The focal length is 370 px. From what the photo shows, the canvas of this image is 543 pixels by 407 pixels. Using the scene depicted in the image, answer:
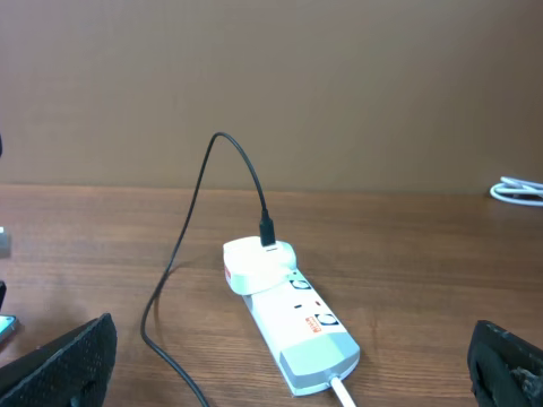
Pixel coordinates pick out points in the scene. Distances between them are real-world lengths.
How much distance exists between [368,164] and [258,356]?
405mm

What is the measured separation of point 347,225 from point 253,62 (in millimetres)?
288

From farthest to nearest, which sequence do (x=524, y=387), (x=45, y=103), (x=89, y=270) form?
(x=45, y=103) → (x=89, y=270) → (x=524, y=387)

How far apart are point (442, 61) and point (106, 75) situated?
526 millimetres

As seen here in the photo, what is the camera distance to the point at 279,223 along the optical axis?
1.776 feet

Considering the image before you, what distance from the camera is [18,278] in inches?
17.09

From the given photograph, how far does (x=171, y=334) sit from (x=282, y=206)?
0.965 ft

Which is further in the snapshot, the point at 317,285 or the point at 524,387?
the point at 317,285

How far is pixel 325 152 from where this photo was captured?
2.037 feet

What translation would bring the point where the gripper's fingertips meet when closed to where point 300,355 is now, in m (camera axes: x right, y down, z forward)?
(0.018, 0.086, 0.194)

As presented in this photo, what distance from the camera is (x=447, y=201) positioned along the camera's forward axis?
0.595 meters

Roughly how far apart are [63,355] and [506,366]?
0.304 feet

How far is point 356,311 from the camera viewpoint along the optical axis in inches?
14.42

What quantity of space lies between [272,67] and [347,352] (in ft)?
1.425

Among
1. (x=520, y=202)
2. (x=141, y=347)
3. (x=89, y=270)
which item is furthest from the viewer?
(x=520, y=202)

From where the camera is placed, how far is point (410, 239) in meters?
0.492

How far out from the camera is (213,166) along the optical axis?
0.652 metres

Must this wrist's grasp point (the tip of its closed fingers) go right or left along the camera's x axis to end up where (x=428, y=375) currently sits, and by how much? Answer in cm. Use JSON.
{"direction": "right", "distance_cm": 12.4}

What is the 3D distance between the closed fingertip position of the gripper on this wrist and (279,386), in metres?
0.227

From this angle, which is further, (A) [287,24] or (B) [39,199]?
(B) [39,199]

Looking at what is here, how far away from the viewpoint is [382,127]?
0.592m

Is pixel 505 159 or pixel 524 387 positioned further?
pixel 505 159

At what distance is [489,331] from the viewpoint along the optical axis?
8.4 centimetres

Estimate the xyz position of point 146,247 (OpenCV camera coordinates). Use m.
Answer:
(-0.162, 0.057, 0.488)

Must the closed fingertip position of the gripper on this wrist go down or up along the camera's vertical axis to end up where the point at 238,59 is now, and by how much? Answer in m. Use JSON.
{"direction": "up", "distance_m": 0.257}

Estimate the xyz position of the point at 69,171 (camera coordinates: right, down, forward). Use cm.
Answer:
(-36.5, -5.9, 68.4)

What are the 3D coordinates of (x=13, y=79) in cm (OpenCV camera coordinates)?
(-42.1, -20.2, 61.8)
